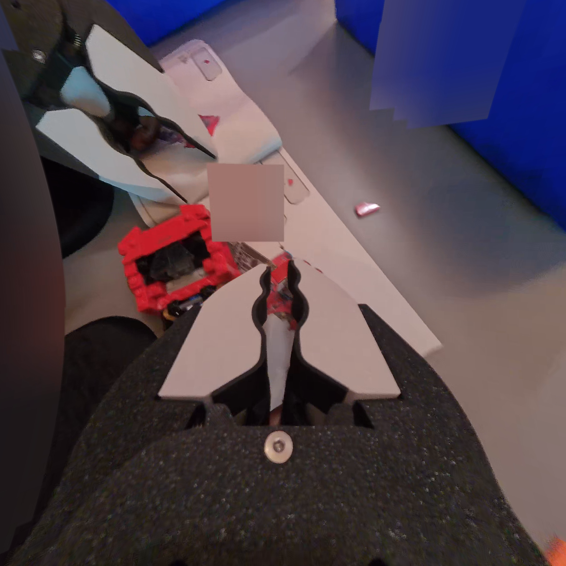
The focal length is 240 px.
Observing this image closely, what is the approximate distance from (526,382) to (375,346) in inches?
4.39

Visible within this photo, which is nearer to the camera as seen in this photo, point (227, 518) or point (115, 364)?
point (227, 518)

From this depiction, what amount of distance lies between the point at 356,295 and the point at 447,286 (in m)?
0.05

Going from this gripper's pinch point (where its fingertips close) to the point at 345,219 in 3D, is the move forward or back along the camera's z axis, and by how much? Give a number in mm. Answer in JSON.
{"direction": "forward", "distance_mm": 24}

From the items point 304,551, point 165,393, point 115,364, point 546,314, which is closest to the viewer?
point 304,551

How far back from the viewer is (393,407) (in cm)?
6.0

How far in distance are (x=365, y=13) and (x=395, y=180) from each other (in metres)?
0.14

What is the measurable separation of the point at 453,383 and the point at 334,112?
0.692ft

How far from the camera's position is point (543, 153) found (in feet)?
0.39

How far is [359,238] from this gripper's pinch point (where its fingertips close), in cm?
6.0

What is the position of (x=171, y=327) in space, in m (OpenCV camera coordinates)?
(-0.040, 0.016, 0.084)

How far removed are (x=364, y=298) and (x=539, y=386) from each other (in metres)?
0.10

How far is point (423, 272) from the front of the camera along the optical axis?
148mm

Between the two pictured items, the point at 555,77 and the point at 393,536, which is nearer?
the point at 393,536

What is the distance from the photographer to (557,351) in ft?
0.41

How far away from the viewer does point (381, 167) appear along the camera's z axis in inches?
6.80

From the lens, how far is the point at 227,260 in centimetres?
15.2

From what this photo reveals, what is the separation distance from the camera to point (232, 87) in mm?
223

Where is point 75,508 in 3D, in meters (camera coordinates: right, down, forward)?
(-0.039, 0.043, 0.045)

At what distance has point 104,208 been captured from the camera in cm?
20.9

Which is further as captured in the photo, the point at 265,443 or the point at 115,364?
the point at 115,364

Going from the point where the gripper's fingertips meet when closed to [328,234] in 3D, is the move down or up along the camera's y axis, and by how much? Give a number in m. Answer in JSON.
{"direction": "up", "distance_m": 0.025}

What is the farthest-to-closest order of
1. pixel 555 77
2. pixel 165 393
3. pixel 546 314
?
pixel 546 314 → pixel 555 77 → pixel 165 393

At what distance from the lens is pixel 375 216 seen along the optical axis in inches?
6.46

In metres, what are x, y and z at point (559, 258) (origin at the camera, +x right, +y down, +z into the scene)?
(0.157, -0.014, 0.135)

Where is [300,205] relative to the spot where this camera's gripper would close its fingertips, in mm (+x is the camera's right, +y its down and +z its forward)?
(14, -48, 33)

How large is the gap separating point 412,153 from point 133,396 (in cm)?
21.1
